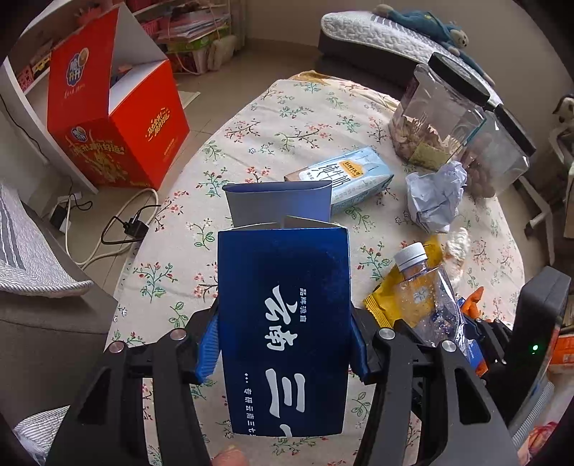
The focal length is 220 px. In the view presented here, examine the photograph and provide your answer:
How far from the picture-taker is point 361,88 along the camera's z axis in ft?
1.047

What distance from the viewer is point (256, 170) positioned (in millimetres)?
254

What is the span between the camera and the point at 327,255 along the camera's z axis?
9.0 centimetres

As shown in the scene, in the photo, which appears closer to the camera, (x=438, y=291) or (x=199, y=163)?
(x=438, y=291)

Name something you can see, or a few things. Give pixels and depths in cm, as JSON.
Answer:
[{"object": "dark blue carton", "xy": [283, 322], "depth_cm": 8.7}, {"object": "open red box", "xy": [118, 122], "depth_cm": 30.9}]

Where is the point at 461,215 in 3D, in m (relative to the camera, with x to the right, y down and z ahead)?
(0.266, -0.033, 0.250)

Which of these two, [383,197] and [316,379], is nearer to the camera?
[316,379]

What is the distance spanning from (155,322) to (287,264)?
0.173m

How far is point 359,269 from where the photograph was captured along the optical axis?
0.214m

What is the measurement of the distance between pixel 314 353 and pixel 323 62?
0.647 metres

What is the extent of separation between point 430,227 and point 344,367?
0.680 feet

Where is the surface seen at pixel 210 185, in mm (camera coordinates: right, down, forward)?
(-83, -61, 242)

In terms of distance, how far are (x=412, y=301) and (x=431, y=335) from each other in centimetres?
3.9

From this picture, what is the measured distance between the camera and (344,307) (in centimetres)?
8.7

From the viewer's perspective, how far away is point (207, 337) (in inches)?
3.11

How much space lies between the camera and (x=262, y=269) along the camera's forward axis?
0.091 m

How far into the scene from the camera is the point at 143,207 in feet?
1.656

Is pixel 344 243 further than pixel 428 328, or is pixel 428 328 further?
pixel 428 328
